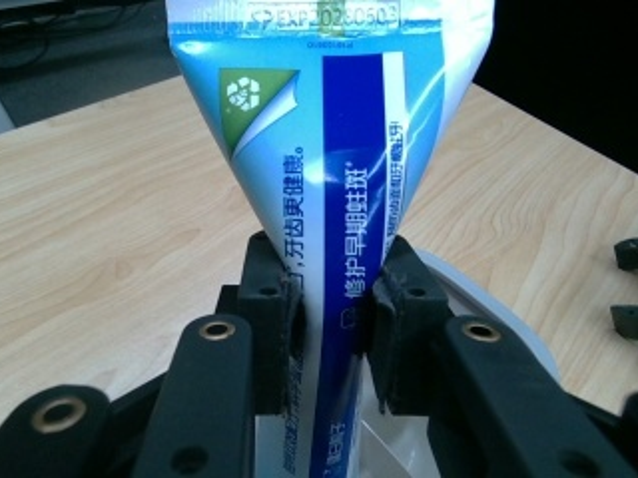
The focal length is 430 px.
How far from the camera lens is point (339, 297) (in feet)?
0.29

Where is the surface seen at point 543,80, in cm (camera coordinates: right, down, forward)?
(33.0, -23.5, 66.8)

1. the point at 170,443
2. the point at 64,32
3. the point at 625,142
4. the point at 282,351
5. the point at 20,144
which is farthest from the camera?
the point at 64,32

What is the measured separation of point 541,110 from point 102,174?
64.0 cm

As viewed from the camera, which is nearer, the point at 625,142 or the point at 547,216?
the point at 547,216

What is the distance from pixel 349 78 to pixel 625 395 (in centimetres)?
29.1

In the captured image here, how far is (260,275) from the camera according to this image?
83mm

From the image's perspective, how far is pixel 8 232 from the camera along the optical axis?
0.891 feet

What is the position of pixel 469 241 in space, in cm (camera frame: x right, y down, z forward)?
(11.2, 0.2, 33.5)

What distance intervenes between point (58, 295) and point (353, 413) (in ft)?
0.74

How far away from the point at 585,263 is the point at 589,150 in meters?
0.15

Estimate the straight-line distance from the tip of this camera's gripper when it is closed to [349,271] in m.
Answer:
0.03

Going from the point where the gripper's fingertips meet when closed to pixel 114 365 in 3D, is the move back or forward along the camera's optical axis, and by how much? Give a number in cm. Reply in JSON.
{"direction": "forward", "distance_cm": 11.7}

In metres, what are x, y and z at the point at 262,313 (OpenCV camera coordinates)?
(-0.010, 0.013, 0.077)

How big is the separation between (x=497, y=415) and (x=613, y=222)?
0.39 m

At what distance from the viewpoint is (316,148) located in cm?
7.9

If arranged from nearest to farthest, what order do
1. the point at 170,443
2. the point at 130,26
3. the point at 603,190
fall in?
the point at 170,443 < the point at 603,190 < the point at 130,26

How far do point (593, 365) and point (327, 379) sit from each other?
0.26 m

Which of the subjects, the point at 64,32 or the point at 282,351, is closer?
the point at 282,351

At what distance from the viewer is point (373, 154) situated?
80mm

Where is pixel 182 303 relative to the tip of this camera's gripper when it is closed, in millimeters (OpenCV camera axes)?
(-84, 33, 148)

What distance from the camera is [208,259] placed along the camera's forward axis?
0.29 m

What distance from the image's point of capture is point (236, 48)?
2.96 inches

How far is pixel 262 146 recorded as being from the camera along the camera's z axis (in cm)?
7.9

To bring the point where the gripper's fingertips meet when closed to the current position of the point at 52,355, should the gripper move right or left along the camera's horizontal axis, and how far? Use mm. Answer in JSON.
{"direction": "left", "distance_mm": 147}

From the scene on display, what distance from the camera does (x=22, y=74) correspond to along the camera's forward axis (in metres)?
1.38

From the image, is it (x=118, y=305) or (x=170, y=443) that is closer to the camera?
(x=170, y=443)
